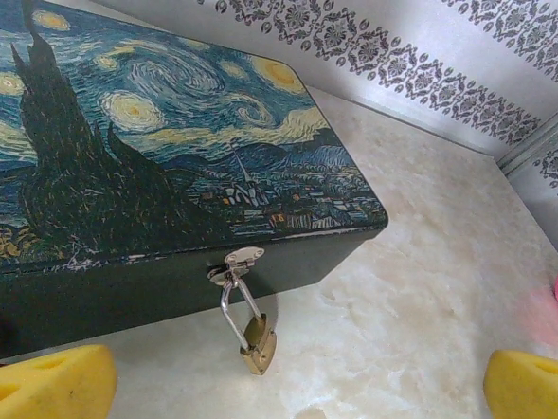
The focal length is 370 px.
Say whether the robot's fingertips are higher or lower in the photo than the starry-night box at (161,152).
Lower.
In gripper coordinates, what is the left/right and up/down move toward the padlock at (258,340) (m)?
Left 0.025 metres; down 0.087 metres.
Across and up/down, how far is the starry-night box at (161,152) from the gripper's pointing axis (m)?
Left 0.071 metres; up 0.024 metres.
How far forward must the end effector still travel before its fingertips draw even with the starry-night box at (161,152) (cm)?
11.9 centimetres.
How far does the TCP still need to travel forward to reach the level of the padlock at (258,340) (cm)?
10.4 centimetres.
